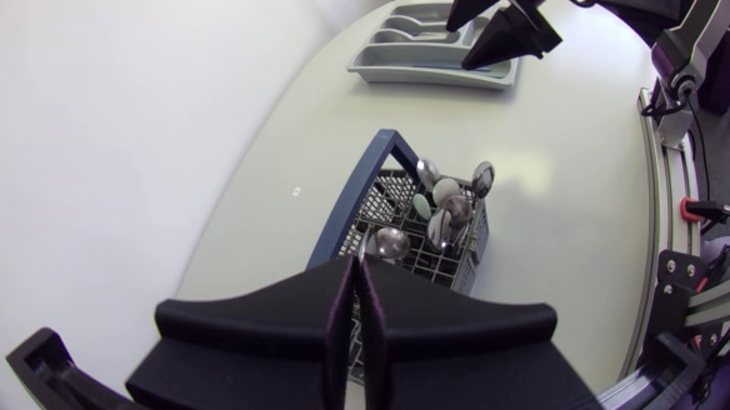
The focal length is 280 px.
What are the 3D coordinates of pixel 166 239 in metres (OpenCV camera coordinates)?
(-0.499, 0.095, 0.589)

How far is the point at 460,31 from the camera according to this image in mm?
487

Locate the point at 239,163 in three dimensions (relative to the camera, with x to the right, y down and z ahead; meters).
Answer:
(-0.350, -0.114, 0.730)

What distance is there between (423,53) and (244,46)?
1.593 ft

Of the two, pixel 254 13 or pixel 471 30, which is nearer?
pixel 471 30

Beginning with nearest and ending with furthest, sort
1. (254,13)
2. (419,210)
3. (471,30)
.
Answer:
(419,210) < (471,30) < (254,13)

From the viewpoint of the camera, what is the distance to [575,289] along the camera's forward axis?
0.267m

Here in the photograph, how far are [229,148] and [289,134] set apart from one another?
0.608 ft

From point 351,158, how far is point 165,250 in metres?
0.531

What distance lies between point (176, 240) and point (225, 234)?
15.8 centimetres

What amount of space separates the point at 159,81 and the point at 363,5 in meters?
0.876

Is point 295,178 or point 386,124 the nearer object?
point 386,124

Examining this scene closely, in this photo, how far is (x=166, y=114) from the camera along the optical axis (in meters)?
0.528

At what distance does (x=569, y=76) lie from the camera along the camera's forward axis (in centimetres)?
37.9

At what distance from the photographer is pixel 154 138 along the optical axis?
1.692 feet

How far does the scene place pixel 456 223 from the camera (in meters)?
0.248

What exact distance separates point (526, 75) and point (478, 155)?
205mm

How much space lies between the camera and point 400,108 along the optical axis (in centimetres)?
52.9

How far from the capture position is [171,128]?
548 mm

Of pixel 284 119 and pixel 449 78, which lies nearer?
pixel 449 78

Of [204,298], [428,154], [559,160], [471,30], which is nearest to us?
[559,160]

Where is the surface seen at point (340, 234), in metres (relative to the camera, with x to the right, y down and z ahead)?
(-0.017, 0.020, 0.194)

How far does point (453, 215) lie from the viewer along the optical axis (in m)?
0.247
